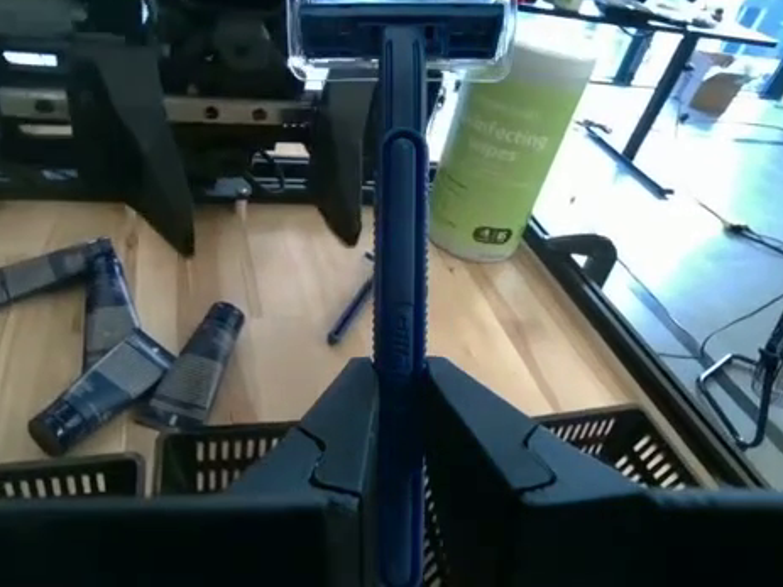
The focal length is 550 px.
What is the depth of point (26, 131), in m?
0.201
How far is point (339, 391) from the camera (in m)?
0.087
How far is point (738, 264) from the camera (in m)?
2.429
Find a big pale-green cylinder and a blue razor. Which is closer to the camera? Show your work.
Big pale-green cylinder: pixel (503, 139), depth ≈ 47.8 cm
Blue razor: pixel (393, 181), depth ≈ 10.1 cm
Depths: 10.1 < 47.8
Closer to the camera: blue razor
